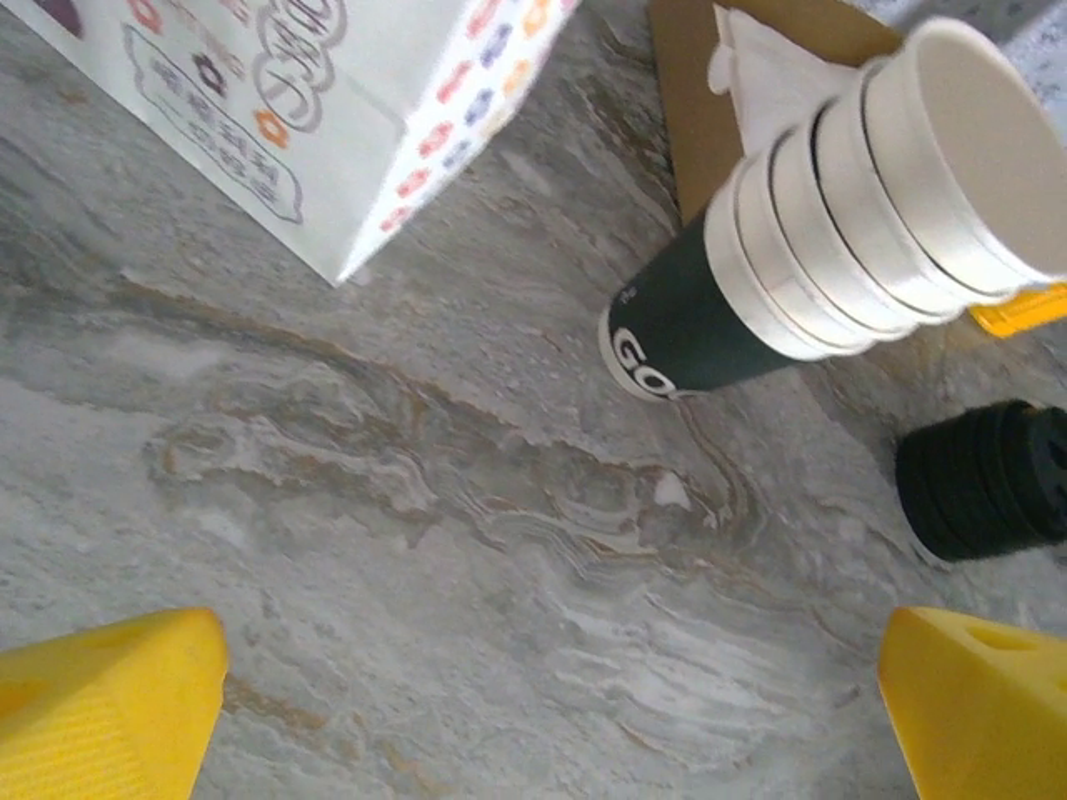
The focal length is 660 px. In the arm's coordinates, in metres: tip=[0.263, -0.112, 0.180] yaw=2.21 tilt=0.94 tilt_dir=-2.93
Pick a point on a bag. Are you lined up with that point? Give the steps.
Bag: at (317, 117)
Where the gripper would land if it went straight down: (317, 656)
Gap right in the picture ≈ -0.037 m
Gap up in the picture ≈ 0.147 m
Picture right, in the arm's axes = (cos(yaw), sin(yaw)) = (cos(2.21), sin(2.21)) = (-0.597, 0.803)
Picture up, in the arm's axes = (-sin(yaw), cos(yaw)) = (-0.803, -0.597)
Move = gap right * picture right + gap up * picture up = -0.037 * (-0.597, 0.803) + 0.147 * (-0.803, -0.597) = (-0.096, -0.117) m
New position = tip + move = (0.263, -0.112) + (-0.096, -0.117) = (0.167, -0.229) m
Length of the move = sqrt((-0.096)^2 + (-0.117)^2) = 0.151 m
Lined up (within 0.02 m)? 0.151 >= 0.02, so no
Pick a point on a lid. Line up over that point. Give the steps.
Lid: at (986, 484)
Where the gripper would land if it went straight down: (317, 656)
Gap right in the picture ≈ 0.349 m
Gap up in the picture ≈ 0.093 m
Picture right, in the arm's axes = (cos(yaw), sin(yaw)) = (cos(2.21), sin(2.21)) = (-0.597, 0.803)
Picture up, in the arm's axes = (-sin(yaw), cos(yaw)) = (-0.803, -0.597)
Move = gap right * picture right + gap up * picture up = 0.349 * (-0.597, 0.803) + 0.093 * (-0.803, -0.597) = (-0.283, 0.225) m
New position = tip + move = (0.263, -0.112) + (-0.283, 0.225) = (-0.020, 0.113) m
Length of the move = sqrt((-0.283)^2 + 0.225^2) = 0.362 m
Already lined up (within 0.02 m)? 0.362 >= 0.02, so no
